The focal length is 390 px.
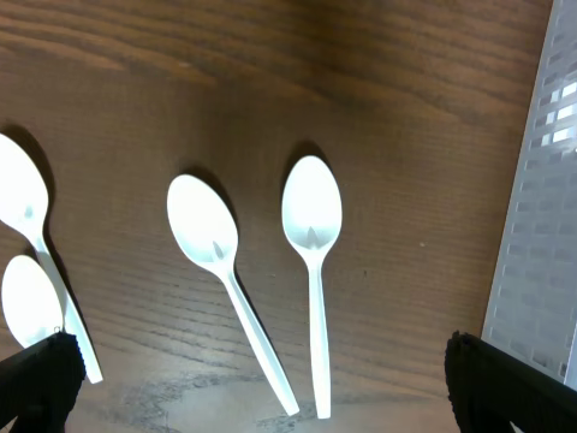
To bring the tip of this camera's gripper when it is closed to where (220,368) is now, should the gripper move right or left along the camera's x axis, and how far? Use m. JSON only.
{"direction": "left", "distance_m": 0.036}

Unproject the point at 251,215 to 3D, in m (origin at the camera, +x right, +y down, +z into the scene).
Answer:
(-0.024, 0.000, 0.251)

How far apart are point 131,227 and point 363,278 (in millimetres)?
153

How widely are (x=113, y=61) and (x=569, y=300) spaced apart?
28.8cm

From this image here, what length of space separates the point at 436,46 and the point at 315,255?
6.28 inches

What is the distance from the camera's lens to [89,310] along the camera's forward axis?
0.241 meters

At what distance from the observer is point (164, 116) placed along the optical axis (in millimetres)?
246

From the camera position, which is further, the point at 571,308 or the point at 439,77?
the point at 439,77

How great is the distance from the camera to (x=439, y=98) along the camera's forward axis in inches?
10.39

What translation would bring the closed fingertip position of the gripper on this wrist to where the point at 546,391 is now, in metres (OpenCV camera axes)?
(0.051, -0.005, -0.027)

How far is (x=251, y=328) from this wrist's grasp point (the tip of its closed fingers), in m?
0.161

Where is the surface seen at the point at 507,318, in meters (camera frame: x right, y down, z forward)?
(0.130, 0.061, 0.242)

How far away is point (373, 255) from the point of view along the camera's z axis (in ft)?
0.849

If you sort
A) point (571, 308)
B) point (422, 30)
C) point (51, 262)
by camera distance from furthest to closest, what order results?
point (422, 30) → point (51, 262) → point (571, 308)

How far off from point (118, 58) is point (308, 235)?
0.548 ft

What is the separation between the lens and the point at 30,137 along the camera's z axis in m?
0.238

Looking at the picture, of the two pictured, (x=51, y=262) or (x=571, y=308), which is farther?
(x=51, y=262)

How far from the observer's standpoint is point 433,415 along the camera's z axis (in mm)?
262

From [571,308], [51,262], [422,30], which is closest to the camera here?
[571,308]

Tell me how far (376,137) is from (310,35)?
0.079 meters

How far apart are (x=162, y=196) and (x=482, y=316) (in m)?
0.224

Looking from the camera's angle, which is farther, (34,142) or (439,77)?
(439,77)

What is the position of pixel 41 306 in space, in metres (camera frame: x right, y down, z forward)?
(-0.153, 0.056, 0.229)

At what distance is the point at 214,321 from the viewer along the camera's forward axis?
249 millimetres

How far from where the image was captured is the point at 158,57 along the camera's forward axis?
0.246m

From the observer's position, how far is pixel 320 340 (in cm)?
25.4

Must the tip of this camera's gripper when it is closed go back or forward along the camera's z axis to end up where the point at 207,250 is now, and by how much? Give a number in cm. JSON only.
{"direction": "forward", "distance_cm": 14.4}
